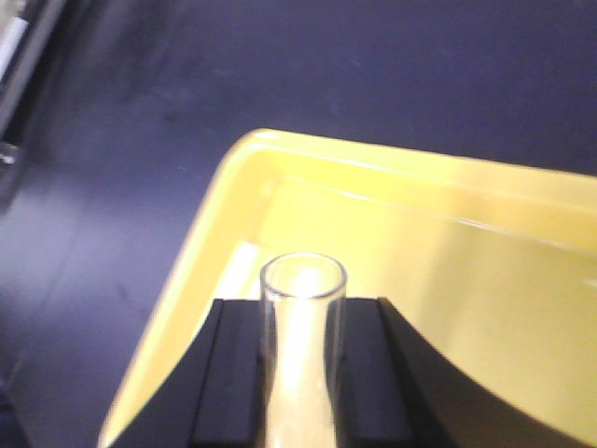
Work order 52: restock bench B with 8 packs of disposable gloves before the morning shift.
Pixel column 15, row 77 — depth, in centimeters?

77.6 cm

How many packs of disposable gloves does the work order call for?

8 packs

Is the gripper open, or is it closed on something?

The gripper is closed on a clear tube.

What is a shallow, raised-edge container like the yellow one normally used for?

Holding or carrying items

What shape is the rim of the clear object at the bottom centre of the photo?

Round, like a ring

Pixel column 279, row 219 or the bright-yellow plastic tray at column 448, row 280: which one is nearer the camera?

the bright-yellow plastic tray at column 448, row 280

How much farther from the camera is pixel column 242, row 67 than pixel column 405, row 283, in centimeters?

18.3 cm

